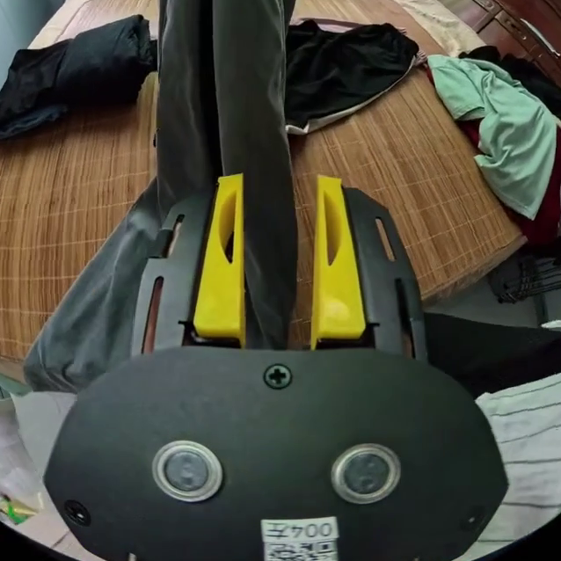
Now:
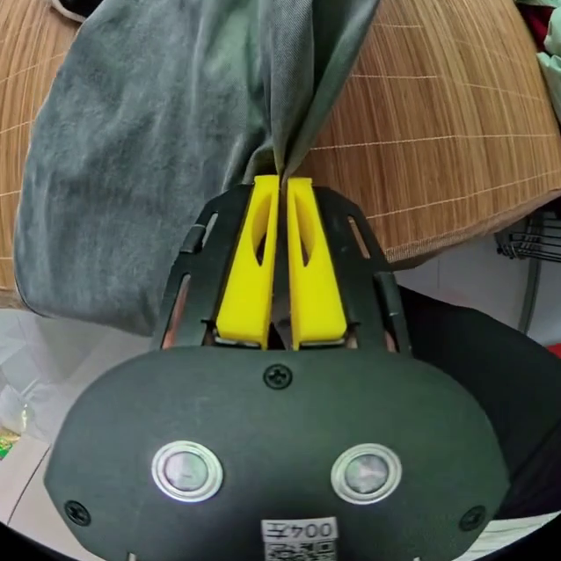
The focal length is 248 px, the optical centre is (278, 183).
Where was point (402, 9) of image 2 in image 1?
[374, 178]
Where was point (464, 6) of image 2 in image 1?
[413, 153]
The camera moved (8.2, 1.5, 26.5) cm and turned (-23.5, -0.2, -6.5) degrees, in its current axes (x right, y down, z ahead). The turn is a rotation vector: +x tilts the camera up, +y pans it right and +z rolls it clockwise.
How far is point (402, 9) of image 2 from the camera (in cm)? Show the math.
Match in image 1: (374, 178)
Lens distortion: too large to triangulate
Estimated depth ≈ 25.2 cm
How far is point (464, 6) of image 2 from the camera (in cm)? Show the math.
Match in image 1: (413, 153)
Lens distortion: too large to triangulate
Estimated depth ≈ 28.1 cm
